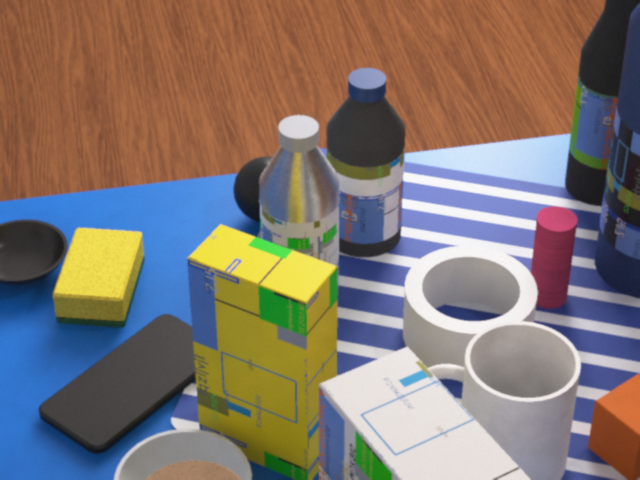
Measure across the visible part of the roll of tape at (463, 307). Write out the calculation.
True size ≈ 10.0 cm
Opposite edges: (404, 307), (535, 307)
Size in pixels = 535 - 404 = 131 px
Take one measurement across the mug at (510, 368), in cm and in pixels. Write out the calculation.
True size ≈ 9.4 cm
Opposite edges: (478, 333), (570, 432)
Size in pixels = √((570 - 478)² + (432 - 333)²) = 135 px
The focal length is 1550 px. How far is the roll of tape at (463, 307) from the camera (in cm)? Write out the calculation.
Depth = focal length · true size / size in pixels = 1550 · 10.0 / 131 = 118.3 cm
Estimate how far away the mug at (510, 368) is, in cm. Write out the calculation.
Depth = focal length · true size / size in pixels = 1550 · 9.4 / 135 = 107.9 cm
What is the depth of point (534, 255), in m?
1.232
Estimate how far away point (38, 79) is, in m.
3.062
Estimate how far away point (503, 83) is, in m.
3.051
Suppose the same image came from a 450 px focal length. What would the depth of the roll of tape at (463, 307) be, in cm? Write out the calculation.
Depth = focal length · true size / size in pixels = 450 · 10.0 / 131 = 34.4 cm
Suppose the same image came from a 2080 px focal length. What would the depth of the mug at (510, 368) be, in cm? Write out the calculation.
Depth = focal length · true size / size in pixels = 2080 · 9.4 / 135 = 144.8 cm
